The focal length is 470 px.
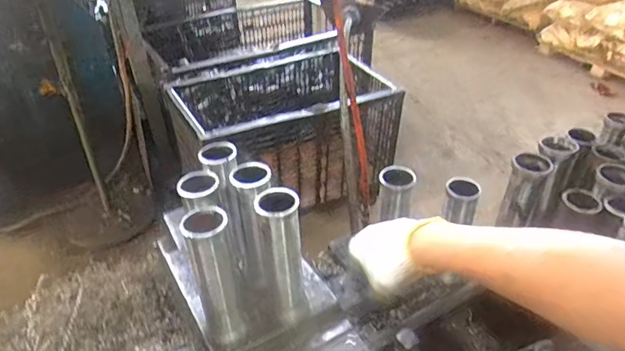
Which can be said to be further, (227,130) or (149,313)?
(227,130)

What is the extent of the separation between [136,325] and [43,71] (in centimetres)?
121.0

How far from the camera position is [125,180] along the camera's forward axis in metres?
2.175

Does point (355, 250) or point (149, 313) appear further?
point (149, 313)

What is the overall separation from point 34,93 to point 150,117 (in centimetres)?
49.4

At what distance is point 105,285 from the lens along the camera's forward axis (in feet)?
4.321

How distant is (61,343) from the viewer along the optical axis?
3.706ft

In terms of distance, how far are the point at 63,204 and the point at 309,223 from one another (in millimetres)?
1166

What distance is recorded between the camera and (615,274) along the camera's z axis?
0.336m

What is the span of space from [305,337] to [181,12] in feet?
8.066

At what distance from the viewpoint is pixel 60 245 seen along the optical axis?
2006 mm

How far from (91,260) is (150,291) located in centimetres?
57.0

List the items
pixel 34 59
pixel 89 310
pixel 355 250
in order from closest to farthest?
pixel 355 250
pixel 89 310
pixel 34 59

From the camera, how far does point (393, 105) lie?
1.798 metres

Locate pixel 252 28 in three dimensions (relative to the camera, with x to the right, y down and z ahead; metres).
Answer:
(-0.339, -0.837, 2.642)

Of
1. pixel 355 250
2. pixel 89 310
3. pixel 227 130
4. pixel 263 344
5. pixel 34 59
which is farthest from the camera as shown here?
pixel 34 59

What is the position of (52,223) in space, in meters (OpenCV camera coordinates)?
(-1.191, 0.222, 2.125)

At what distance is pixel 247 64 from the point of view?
2195mm

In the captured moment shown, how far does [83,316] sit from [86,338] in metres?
0.071

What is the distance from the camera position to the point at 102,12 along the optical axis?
102.33 inches

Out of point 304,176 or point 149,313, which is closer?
point 149,313

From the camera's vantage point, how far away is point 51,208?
7.113 feet

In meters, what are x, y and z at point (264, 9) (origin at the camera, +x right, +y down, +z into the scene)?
(-0.267, -0.933, 2.611)
